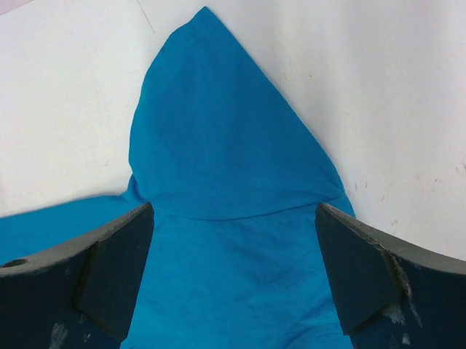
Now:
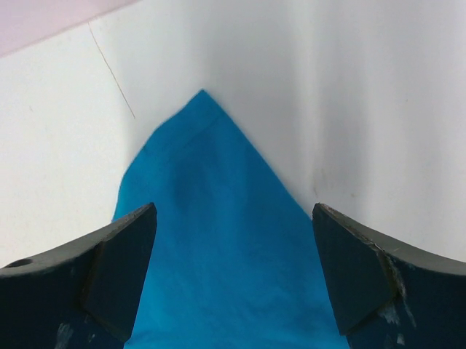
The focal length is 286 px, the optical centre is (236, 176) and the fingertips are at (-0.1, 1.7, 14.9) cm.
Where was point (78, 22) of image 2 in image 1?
out of view
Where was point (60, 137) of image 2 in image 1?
[95, 52]
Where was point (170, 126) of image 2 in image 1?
[180, 33]
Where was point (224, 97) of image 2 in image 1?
[221, 12]
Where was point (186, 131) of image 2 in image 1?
[193, 36]
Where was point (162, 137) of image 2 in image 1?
[175, 40]
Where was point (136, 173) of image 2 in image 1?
[156, 68]
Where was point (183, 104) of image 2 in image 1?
[191, 17]
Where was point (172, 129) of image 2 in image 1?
[181, 34]
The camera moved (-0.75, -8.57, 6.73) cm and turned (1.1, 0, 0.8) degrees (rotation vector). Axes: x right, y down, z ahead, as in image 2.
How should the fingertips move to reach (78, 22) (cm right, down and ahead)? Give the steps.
Same point in image 1: out of view, so can't triangulate
Depth: about 19.6 cm
Right of the camera: about -11.0 cm
Down from the camera: about -10.7 cm
Offset = (right, down, depth) - fingertips = (-11.0, -10.7, 19.6) - (-0.1, 1.7, 14.9) = (-10.9, -12.4, 4.7) cm
Between the fingers? no
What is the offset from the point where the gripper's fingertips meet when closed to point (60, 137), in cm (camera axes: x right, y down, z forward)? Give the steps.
Same point in image 1: (95, 52)
Lens distortion: small
Corrected for the turn = (95, 52) rotated by (-1.1, 0, -0.8) degrees = (94, 60)
Shift in y = 60 - 137 = -77 px
Pixels from centre = 60 - 176 = -116 px
Depth = (focal length * move down - pixels from centre * move ahead) / shift = (286 * (-8.57) - (-116) * 6.73) / (-77) = (-2451.02 - (-780.68)) / (-77) = -1670.34 / (-77) = 21.7 cm
Right of the camera: about -13.5 cm
Down from the camera: about -3.0 cm
Offset = (right, down, depth) - fingertips = (-13.5, -3.0, 21.7) - (-0.1, 1.7, 14.9) = (-13.4, -4.7, 6.8) cm
Between the fingers? no
